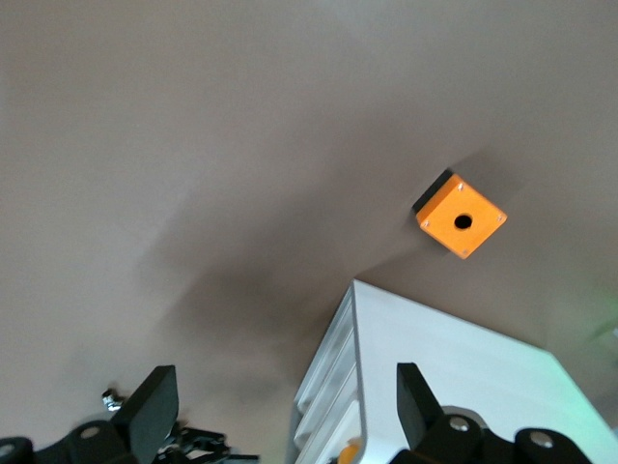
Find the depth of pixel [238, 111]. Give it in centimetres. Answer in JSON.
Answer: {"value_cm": 48}
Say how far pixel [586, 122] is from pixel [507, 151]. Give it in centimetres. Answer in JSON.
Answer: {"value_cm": 9}
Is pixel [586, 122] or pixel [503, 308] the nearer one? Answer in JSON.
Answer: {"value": "pixel [586, 122]"}
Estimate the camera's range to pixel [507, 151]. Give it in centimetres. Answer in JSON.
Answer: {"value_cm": 47}
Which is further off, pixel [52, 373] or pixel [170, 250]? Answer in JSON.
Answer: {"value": "pixel [52, 373]"}
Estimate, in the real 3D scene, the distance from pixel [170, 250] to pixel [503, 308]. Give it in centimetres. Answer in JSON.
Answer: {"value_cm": 52}
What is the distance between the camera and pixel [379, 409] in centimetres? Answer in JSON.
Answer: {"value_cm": 36}
